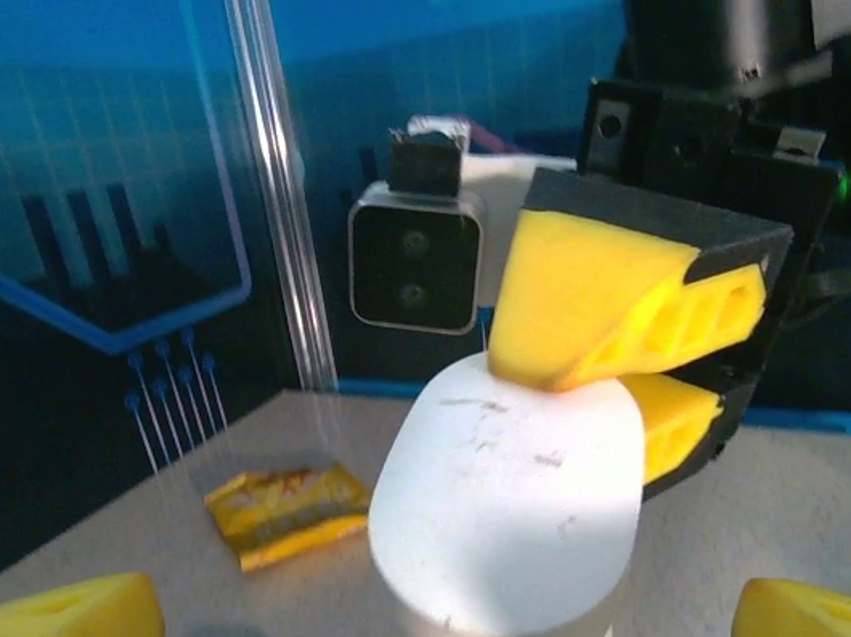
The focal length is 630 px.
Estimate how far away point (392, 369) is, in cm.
85.8
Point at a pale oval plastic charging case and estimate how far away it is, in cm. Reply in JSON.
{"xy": [508, 498], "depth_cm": 9.1}
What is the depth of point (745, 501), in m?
0.501
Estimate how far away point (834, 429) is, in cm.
62.2
